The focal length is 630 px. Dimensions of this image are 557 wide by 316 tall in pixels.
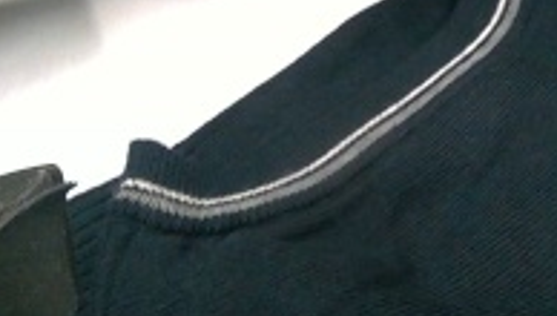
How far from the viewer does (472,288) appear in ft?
0.484

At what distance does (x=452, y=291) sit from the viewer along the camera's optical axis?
0.483 ft

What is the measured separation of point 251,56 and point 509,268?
0.129 meters

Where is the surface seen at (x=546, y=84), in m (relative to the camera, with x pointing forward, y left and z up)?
(0.194, -0.086, 0.023)

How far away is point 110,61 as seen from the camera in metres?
0.244

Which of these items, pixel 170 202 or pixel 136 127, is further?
pixel 136 127

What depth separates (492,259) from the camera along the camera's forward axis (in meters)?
0.153

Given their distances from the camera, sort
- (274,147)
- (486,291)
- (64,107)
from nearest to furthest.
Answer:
(486,291), (274,147), (64,107)

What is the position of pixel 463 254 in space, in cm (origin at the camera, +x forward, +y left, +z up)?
(15.5, -4.7, -2.4)

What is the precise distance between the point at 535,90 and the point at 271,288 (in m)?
0.107

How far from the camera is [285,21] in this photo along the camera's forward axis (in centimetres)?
25.0

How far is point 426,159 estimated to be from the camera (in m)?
0.175

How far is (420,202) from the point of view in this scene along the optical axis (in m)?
0.167

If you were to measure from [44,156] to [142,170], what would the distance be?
6.5 cm

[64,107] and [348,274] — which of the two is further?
[64,107]

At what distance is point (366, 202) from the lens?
167mm

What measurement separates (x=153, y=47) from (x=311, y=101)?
78 mm

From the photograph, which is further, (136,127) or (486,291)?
(136,127)

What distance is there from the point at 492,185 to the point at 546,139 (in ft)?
0.084

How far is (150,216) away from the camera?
16.0 centimetres

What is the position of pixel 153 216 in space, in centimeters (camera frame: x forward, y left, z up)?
(16.0, 3.1, -1.5)

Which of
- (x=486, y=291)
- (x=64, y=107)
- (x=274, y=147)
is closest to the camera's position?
(x=486, y=291)

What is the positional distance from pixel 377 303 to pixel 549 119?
0.083 m
